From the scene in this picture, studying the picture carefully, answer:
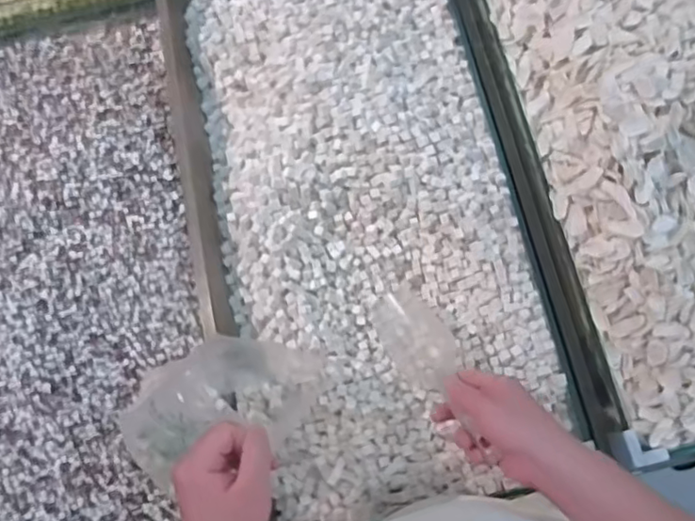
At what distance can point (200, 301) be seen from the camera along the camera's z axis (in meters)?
0.699

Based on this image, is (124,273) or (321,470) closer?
(321,470)

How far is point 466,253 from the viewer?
0.714m

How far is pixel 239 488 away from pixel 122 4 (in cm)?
74.2

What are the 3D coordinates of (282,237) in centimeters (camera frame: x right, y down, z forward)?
(-7.4, -2.6, 71.7)

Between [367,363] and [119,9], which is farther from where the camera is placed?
[119,9]

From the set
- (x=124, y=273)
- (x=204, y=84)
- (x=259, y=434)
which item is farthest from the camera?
(x=204, y=84)

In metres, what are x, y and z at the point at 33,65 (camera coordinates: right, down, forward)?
(-0.434, -0.271, 0.886)

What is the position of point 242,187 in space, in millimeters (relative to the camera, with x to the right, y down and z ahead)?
(-127, -89, 754)

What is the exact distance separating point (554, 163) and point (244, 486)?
1.698ft

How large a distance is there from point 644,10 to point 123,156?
665 mm

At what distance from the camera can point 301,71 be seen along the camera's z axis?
2.492 feet

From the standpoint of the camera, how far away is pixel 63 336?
73.5cm

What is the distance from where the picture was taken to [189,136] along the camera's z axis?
76.2 centimetres

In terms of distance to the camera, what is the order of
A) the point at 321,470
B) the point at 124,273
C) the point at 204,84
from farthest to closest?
the point at 204,84 → the point at 124,273 → the point at 321,470

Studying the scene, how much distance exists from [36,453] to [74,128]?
39.8cm

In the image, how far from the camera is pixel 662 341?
0.626m

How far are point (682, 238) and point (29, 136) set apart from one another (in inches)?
31.61

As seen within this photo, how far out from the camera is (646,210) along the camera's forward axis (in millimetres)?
652

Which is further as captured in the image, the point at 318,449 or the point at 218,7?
the point at 218,7

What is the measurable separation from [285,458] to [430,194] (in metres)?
0.352

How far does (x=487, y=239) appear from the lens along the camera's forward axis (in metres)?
0.710

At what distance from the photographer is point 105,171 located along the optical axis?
2.491ft
